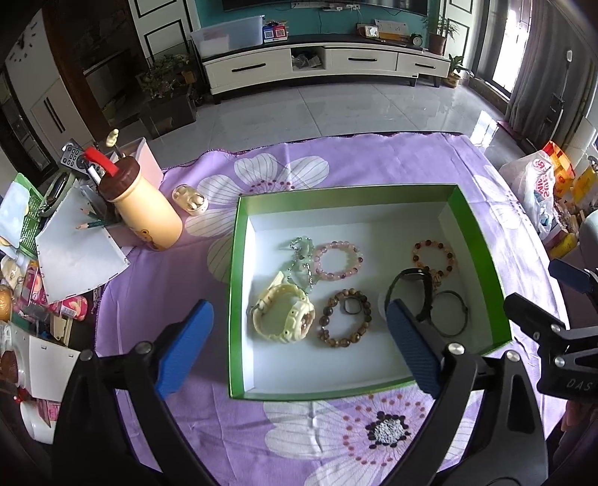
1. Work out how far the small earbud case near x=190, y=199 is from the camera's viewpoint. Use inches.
~13.0in.
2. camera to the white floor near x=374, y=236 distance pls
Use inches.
~11.4in.
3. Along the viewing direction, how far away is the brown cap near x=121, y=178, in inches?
~7.8in.
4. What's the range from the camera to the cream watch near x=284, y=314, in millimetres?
~222mm.
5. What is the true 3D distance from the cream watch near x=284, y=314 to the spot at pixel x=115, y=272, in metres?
~0.247m.
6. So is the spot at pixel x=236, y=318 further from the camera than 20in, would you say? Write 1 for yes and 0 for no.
0
